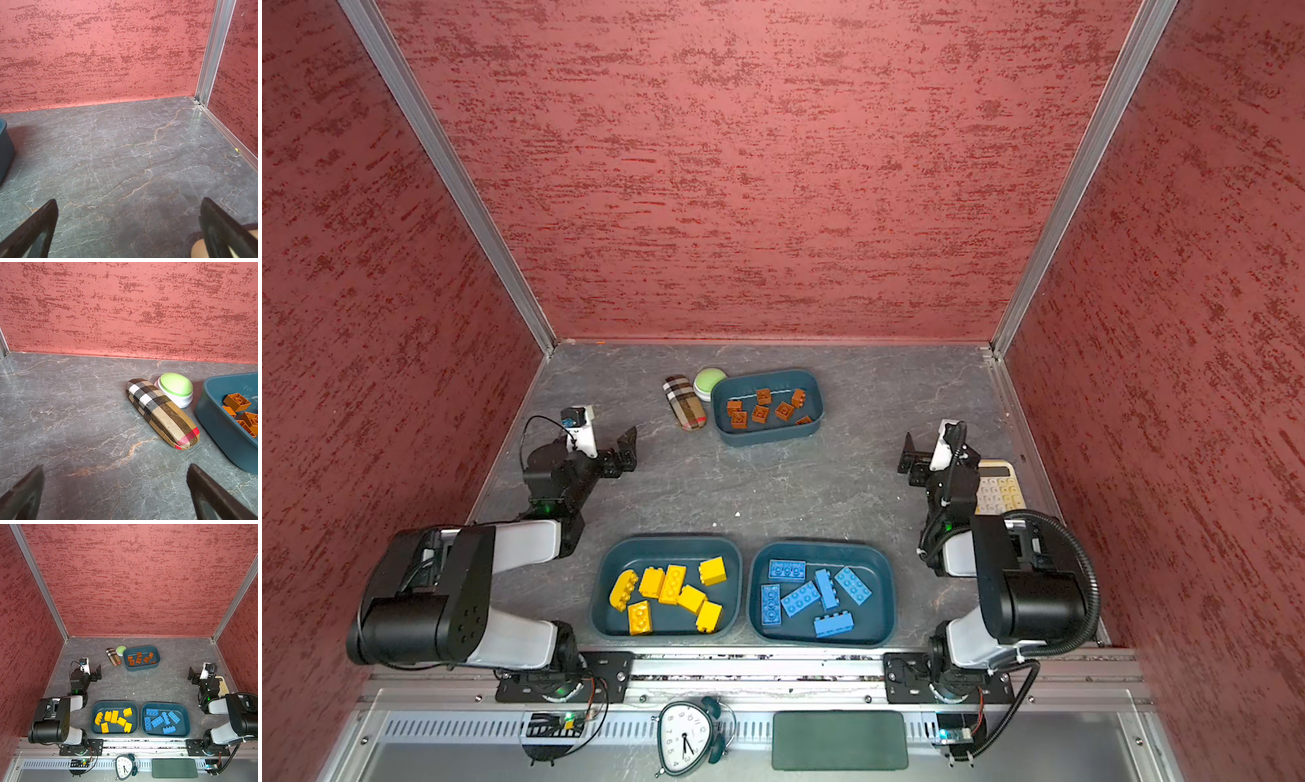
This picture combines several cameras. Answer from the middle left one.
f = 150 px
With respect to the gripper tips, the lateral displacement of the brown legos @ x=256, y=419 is 0.271 meters right.
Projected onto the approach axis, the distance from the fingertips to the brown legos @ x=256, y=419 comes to 0.158 meters.
